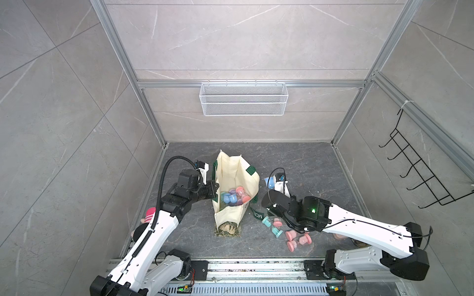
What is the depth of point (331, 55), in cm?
84.7
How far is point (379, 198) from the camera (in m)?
0.917
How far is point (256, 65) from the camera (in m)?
0.878
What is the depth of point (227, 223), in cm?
81.7
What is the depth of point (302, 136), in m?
1.255
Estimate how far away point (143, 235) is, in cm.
46.0
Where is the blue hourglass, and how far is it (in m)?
(233, 198), 0.864 m
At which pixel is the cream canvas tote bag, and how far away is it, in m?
(232, 171), 0.962 m
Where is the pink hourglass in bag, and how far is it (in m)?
(240, 191), 0.915 m
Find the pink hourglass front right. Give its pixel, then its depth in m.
(306, 239), 0.816 m
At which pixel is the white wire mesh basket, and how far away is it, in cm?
(269, 101), 90.3 cm
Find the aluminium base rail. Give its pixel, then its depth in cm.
(235, 278), 74.4 cm
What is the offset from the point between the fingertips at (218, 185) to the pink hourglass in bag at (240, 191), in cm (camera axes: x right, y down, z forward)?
9.5, 5.1, 13.7
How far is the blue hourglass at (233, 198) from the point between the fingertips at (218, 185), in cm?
13.0
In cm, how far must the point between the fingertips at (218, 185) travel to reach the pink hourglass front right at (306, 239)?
46.9
